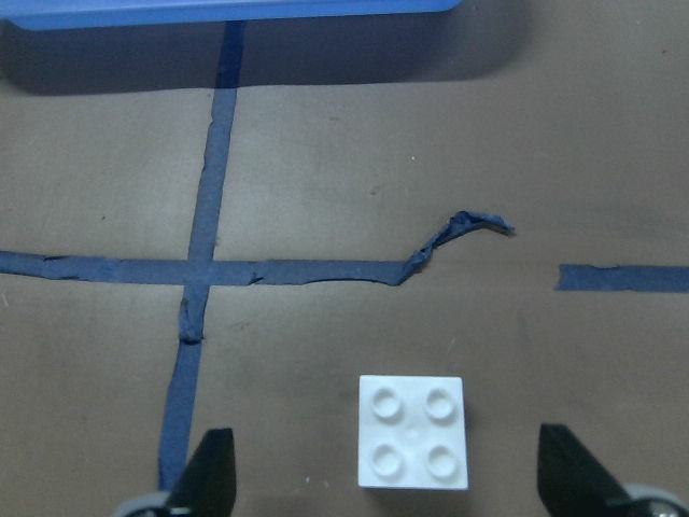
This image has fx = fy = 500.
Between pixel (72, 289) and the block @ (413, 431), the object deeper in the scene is pixel (72, 289).
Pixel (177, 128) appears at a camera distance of 21.8 cm.
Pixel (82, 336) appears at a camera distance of 18.7 cm.
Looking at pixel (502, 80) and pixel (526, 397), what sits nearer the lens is pixel (526, 397).
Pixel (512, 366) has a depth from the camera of 17.5 cm.
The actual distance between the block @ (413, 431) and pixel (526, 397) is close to 4.7 cm.
